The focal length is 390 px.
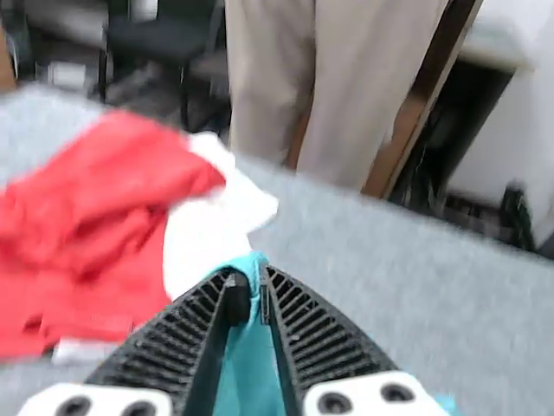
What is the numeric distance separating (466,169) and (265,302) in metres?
1.304

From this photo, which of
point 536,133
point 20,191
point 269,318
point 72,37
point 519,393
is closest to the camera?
point 269,318

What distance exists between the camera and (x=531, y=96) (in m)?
1.073

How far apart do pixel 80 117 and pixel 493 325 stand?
49.3 centimetres

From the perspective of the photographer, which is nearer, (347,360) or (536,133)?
(347,360)

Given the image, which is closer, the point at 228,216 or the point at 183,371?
the point at 183,371

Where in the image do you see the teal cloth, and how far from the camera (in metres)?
(243,365), 0.135 metres

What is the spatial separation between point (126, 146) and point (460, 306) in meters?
0.342

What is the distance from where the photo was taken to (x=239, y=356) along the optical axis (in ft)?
0.437

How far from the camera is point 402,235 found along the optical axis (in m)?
0.386

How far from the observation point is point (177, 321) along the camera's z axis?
0.331ft

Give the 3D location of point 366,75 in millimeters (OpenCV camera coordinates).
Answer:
(142, -182, 562)

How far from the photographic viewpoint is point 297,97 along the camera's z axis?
646 mm

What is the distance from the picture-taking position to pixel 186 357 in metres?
0.088

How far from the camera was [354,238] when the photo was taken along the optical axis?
37.8cm

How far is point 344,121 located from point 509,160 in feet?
2.761

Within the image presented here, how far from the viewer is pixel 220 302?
0.112 metres

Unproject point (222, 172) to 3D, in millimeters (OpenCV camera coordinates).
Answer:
(-46, -33, 406)
